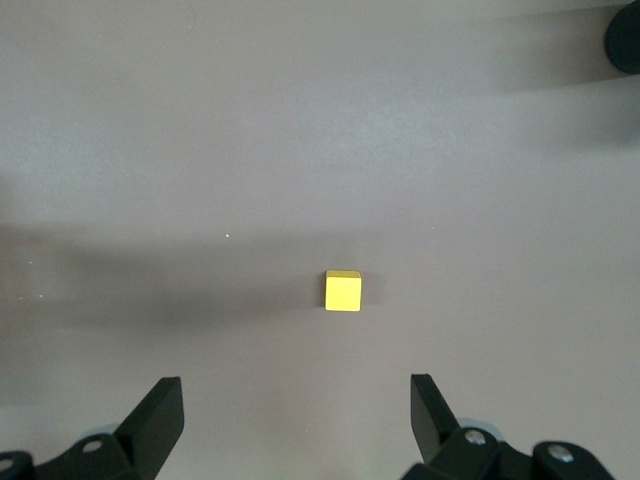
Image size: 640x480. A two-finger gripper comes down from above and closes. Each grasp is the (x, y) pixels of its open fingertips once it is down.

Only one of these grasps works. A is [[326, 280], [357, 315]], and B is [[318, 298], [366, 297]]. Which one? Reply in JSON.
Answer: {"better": "B", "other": "finger_hits_object"}

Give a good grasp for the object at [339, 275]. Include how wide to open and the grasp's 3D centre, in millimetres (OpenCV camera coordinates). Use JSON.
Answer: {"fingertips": [[319, 288], [365, 288]], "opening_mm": 68, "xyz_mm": [30, 69, 573]}

